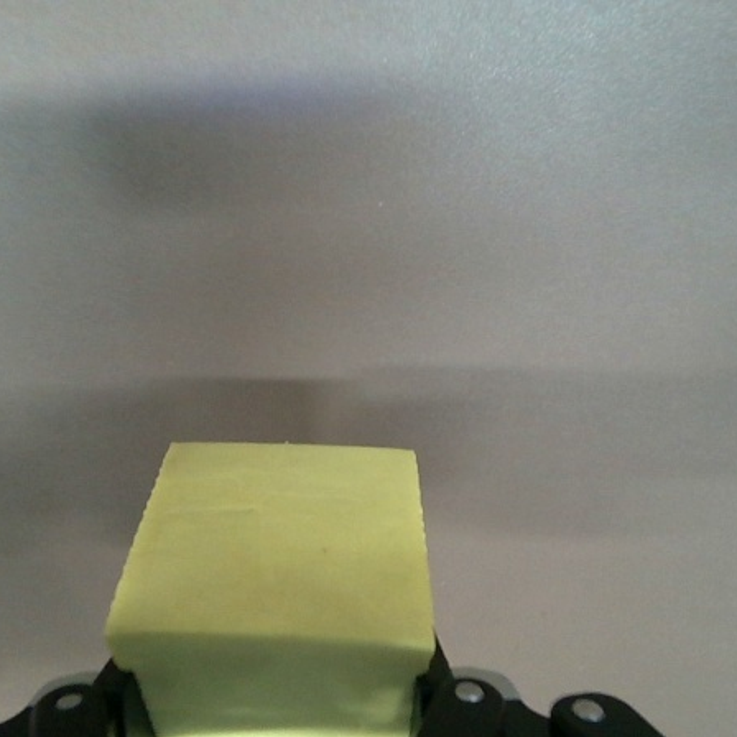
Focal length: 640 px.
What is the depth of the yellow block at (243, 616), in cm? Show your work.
Actual span ≈ 6.1 cm
Opposite edges: (109, 616), (431, 616)
Apparent span = 431 − 109 = 322 px
Distance = focal length × actual span ÷ apparent span = 640 × 6.1 ÷ 322 = 12.1 cm
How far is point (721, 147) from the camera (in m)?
0.18
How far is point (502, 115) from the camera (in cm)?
18.4
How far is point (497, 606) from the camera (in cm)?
27.0
